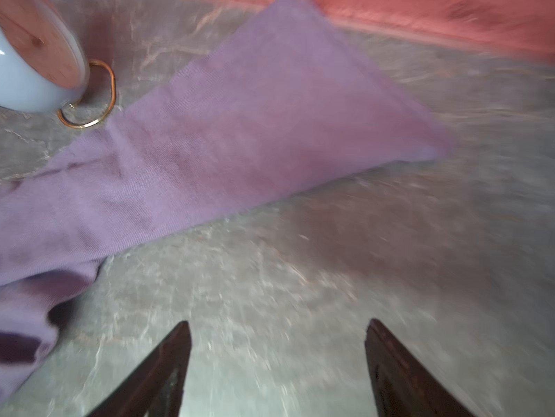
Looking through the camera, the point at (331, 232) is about 19.5 centimeters away.
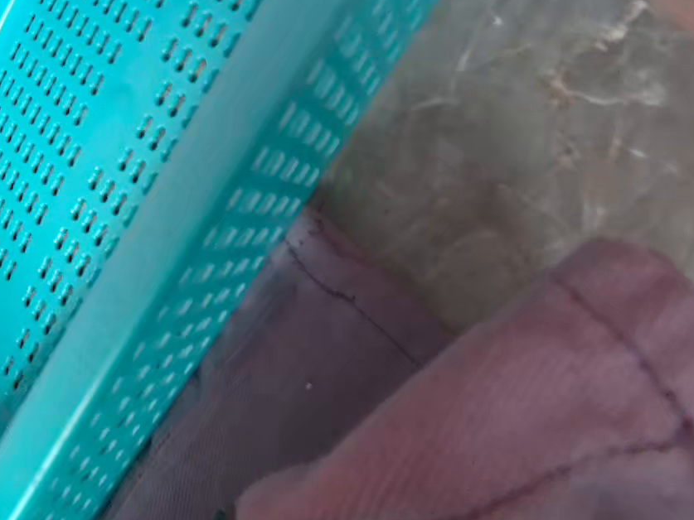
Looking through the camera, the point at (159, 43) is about 21.9 centimeters away.
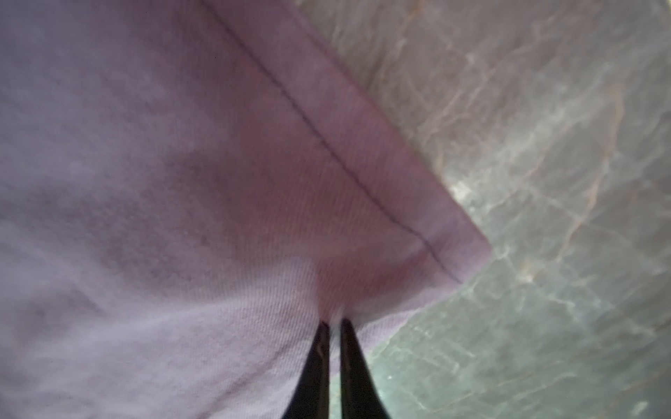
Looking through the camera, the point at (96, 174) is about 7.6 centimeters away.
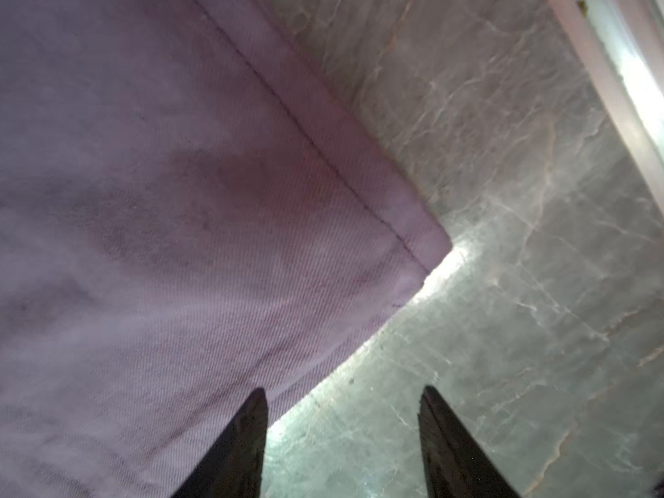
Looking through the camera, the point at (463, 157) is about 10.7 centimeters away.
